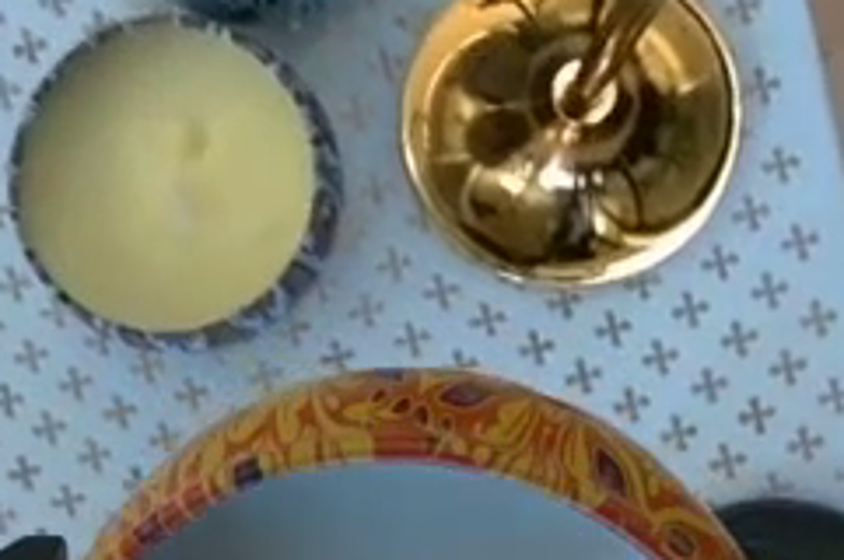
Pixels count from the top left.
The physical width of the cream candle at [176, 152] comes out to 6.0 cm.
